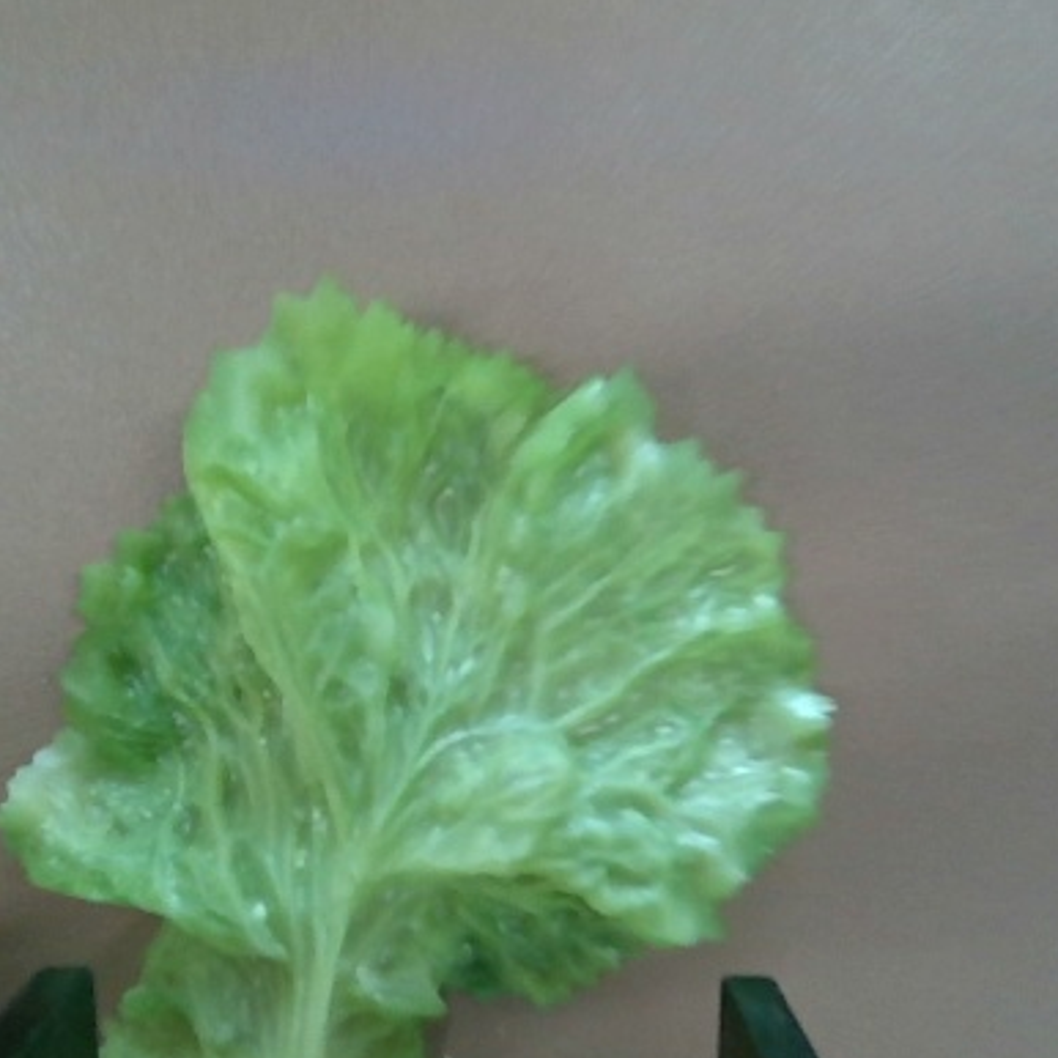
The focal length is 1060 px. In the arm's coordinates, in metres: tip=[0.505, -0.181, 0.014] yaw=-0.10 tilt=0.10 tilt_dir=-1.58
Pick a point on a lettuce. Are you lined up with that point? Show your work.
Lettuce: pixel (445, 711)
Going straight down, the gripper lands at: (417, 986)
Offset right in the picture ≈ 0.005 m
Offset up in the picture ≈ 0.047 m
Picture right, in the arm's axes = (cos(yaw), sin(yaw)) = (cos(-0.10), sin(-0.10)) = (0.995, -0.100)
Picture up, in the arm's axes = (-sin(yaw), cos(yaw)) = (0.100, 0.995)
Move = offset right × picture right + offset up × picture up = 0.005 × (0.995, -0.100) + 0.047 × (0.100, 0.995) = (0.010, 0.046) m
Goal = tip + move = (0.505, -0.181) + (0.010, 0.046) = (0.515, -0.135) m
Distance to move = √(0.010² + 0.046²) = 0.047 m
Lined up (within 0.02 m)? 0.047 ≥ 0.02, so no
